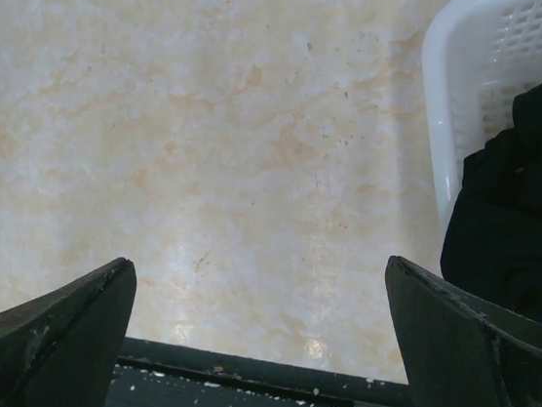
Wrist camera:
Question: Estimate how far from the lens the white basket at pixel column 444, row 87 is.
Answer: 25.6 centimeters

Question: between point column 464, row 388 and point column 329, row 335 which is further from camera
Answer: Point column 329, row 335

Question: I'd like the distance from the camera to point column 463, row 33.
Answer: 26.3 centimeters

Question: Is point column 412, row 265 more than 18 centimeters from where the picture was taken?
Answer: Nope

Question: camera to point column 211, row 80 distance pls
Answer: 41.4 centimeters

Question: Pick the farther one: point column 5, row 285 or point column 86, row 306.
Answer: Point column 5, row 285

